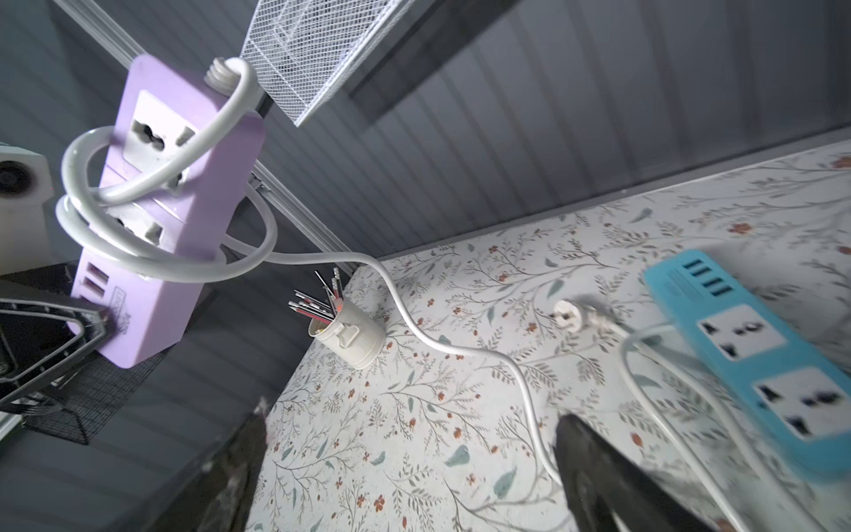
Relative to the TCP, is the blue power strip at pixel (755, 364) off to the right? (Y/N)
Y
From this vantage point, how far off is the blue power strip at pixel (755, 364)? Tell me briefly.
Close to 20.5 cm.
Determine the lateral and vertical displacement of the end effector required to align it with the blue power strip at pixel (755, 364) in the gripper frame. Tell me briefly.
Shift 23.5 cm to the right and 6.3 cm down.
